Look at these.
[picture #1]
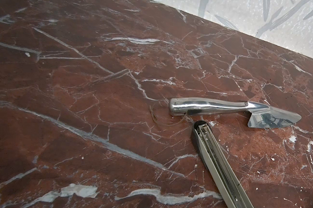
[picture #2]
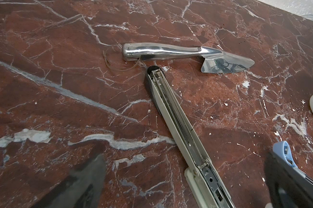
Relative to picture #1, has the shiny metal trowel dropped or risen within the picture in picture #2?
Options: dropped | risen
risen
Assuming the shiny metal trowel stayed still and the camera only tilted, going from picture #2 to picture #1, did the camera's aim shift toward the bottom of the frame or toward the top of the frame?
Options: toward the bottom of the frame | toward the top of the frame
toward the top of the frame
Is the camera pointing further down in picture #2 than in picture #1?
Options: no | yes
yes
